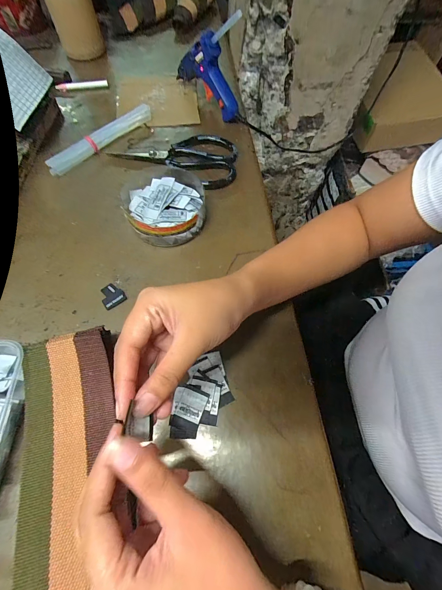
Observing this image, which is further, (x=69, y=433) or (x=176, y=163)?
(x=176, y=163)

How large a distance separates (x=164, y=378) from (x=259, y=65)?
1.763 ft

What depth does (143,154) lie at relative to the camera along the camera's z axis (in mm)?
396

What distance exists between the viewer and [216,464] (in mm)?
236

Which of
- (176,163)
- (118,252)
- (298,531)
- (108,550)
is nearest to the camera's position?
(108,550)

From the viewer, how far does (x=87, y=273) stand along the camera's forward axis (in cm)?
31.4

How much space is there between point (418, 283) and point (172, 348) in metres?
0.196

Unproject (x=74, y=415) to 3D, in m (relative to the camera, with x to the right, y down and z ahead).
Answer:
(-0.125, 0.103, 0.230)

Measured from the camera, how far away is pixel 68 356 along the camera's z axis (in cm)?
23.8

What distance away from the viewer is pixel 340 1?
0.344m

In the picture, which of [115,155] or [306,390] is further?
[115,155]

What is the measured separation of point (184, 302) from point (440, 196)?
228mm

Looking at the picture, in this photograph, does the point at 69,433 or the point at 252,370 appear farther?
the point at 252,370

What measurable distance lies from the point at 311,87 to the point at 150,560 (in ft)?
1.929

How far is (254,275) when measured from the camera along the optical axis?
22.8cm

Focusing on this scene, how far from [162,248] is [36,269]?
0.148m

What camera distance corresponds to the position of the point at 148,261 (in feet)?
1.062

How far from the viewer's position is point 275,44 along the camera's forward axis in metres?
0.397

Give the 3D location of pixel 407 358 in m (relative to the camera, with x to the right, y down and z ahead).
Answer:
(0.147, 0.050, 0.213)

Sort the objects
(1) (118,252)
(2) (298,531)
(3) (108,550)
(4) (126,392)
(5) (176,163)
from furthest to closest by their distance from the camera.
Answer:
(5) (176,163) > (1) (118,252) > (2) (298,531) > (4) (126,392) > (3) (108,550)

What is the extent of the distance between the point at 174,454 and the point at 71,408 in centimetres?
9.7

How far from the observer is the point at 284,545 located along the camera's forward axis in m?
0.212

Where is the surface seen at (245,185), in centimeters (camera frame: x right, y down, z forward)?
(3.5, -15.6, 38.7)
